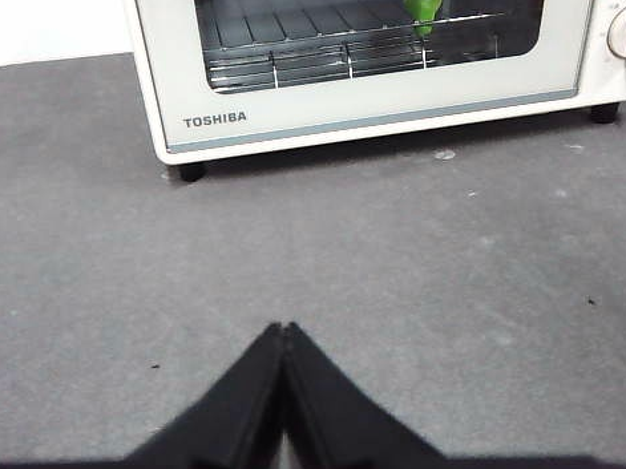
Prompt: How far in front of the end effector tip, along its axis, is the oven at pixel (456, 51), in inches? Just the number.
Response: 12.6

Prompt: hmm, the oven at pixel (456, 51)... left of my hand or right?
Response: right

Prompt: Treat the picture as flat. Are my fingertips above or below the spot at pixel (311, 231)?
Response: below

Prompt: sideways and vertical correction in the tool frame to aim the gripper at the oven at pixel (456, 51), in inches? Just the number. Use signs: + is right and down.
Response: 4.6, -1.4

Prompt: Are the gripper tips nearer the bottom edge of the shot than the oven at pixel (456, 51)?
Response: yes

